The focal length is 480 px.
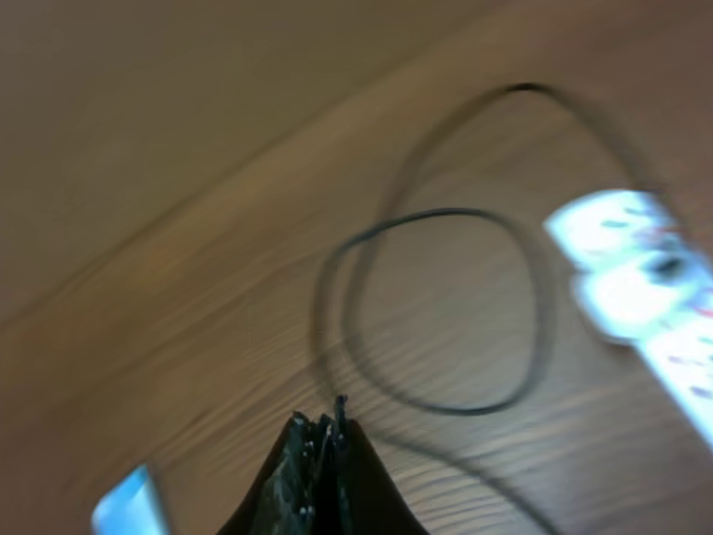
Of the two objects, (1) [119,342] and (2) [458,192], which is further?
(1) [119,342]

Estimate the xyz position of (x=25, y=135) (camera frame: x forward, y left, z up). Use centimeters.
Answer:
(44.3, 31.7, 12.6)

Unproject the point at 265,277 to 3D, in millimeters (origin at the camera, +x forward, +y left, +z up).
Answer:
(495, 95, -10)

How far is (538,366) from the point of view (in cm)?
36.3

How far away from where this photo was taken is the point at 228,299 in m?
0.51

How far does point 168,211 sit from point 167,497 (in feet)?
1.06

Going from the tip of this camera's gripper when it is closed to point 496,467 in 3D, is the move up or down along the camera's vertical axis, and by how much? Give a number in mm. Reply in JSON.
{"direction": "down", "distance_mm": 109}

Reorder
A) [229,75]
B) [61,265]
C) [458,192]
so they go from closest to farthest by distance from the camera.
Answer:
[458,192] < [229,75] < [61,265]

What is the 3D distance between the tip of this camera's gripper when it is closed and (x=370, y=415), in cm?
31.9

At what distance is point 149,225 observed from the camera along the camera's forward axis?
59.1cm

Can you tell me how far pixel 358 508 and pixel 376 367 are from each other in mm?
357

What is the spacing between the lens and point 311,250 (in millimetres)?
482

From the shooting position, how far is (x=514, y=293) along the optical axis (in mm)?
388

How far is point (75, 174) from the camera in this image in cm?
49.7

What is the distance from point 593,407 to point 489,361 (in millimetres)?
76

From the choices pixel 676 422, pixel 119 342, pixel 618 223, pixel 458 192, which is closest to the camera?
pixel 676 422

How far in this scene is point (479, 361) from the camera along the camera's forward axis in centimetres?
38.1

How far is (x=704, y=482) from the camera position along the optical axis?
0.30 metres

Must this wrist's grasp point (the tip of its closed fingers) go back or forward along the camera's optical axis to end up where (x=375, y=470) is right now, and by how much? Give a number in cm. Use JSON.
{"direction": "back", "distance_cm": 2.5}

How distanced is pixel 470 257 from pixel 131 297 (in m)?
0.40

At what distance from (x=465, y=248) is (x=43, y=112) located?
40.5 cm

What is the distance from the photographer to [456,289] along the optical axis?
40.8 cm

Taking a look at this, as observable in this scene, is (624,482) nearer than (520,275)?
Yes

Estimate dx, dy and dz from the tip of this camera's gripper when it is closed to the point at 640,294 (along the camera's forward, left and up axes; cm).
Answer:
(20.4, -17.7, 1.8)

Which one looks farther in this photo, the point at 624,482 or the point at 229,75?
the point at 229,75

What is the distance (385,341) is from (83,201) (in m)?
0.38

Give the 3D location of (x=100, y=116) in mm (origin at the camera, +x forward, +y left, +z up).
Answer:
(455, 250, 147)
